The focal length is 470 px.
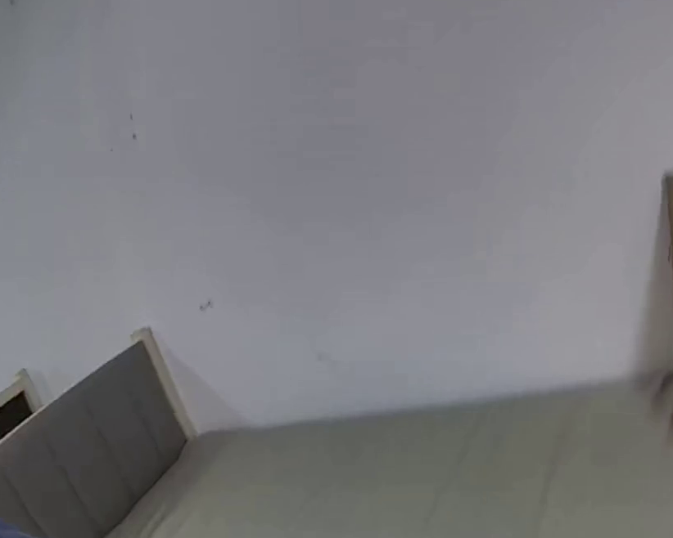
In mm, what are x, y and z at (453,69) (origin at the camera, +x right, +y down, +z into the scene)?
(231, -452, 975)

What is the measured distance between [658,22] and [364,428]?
1.22 metres

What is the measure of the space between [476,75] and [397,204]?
34.8 cm

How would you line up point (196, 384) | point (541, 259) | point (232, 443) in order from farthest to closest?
point (196, 384), point (232, 443), point (541, 259)

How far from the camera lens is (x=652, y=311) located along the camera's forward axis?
93.1cm

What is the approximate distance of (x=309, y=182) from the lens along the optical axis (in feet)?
3.81

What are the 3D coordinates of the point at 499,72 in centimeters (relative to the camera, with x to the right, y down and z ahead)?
(32.6, -44.7, 94.0)

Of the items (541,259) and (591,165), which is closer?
(591,165)

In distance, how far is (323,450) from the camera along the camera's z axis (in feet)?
3.67

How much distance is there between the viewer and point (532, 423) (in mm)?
928

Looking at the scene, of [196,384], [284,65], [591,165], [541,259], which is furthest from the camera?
[196,384]

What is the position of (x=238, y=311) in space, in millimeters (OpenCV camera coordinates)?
(-280, 110, 1329)

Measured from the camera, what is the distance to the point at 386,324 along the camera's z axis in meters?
1.18

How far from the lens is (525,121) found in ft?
3.11

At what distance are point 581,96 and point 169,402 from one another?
1.44m

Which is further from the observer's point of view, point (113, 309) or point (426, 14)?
point (113, 309)

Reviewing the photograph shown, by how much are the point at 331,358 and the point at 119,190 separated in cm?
83.5

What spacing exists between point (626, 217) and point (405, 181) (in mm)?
517

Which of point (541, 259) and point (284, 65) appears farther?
point (284, 65)

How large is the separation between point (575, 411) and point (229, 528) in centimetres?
83.2

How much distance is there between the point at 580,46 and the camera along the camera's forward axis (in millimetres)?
859

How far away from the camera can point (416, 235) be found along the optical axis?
1.10m

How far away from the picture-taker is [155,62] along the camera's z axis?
1236 millimetres
